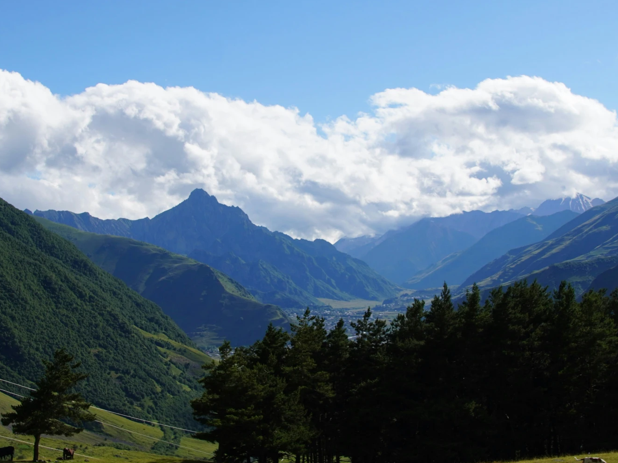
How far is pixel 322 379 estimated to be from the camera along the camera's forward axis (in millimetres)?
76877

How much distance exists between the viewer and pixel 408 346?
7366 cm

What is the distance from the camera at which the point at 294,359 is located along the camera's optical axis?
7849cm

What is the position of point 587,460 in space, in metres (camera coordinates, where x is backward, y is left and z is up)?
(-41.07, -18.06, -14.92)

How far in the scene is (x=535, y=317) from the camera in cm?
7750

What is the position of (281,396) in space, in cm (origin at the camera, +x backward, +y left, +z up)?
(-7052, 271, -1756)

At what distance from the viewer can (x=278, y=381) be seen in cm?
7266

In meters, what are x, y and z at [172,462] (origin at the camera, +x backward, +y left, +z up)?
(-66.76, 13.14, -22.79)

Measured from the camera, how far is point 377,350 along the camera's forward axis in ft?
262

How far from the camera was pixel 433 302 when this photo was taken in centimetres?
7817

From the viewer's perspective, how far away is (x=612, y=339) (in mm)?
71168

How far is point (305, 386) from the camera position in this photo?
76.7 metres
